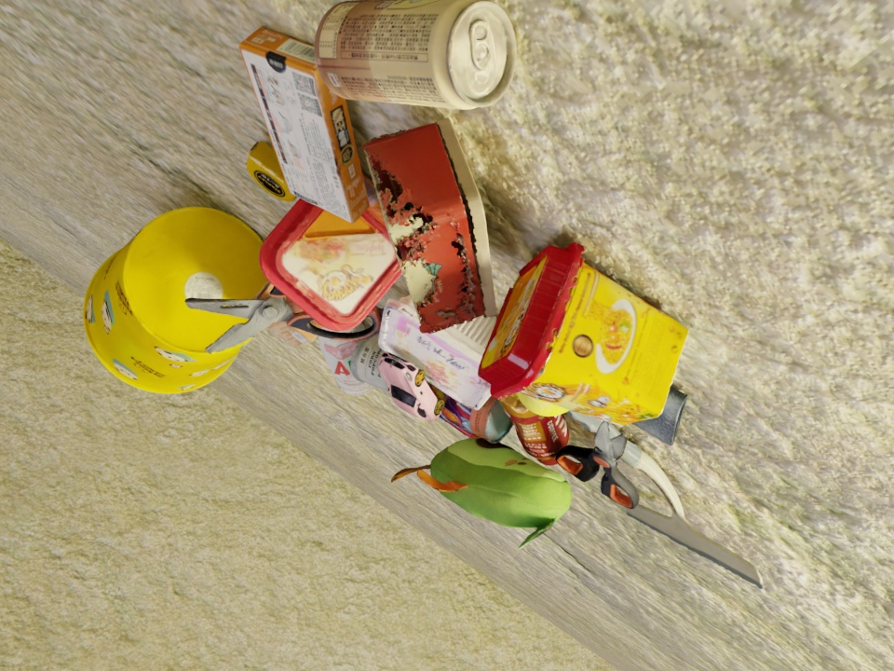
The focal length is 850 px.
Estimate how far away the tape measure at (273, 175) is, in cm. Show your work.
Edge pixels: (258, 141), (285, 201)
Actual size ~ 6.3 cm
Size in the image = sqrt((285 - 258)**2 + (201 - 141)**2) = 66 px
Distance from the camera = focal length * actual size / size in the image = 850 * 6.3 / 66 = 81.1 cm
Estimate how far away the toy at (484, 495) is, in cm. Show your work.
Edge pixels: (392, 478), (570, 502)
Actual size ~ 21.0 cm
Size in the image = sqrt((570 - 392)**2 + (502 - 478)**2) = 180 px
Distance from the camera = focal length * actual size / size in the image = 850 * 21.0 / 180 = 99.2 cm
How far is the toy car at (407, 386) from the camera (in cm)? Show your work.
Edge pixels: (382, 353), (435, 419)
Actual size ~ 9.5 cm
Size in the image = sqrt((435 - 382)**2 + (419 - 353)**2) = 85 px
Distance from the camera = focal length * actual size / size in the image = 850 * 9.5 / 85 = 95.0 cm
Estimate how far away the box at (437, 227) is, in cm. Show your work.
Edge pixels: (408, 129), (465, 322)
Actual size ~ 14.9 cm
Size in the image = sqrt((465 - 408)**2 + (322 - 129)**2) = 201 px
Distance from the camera = focal length * actual size / size in the image = 850 * 14.9 / 201 = 63.0 cm
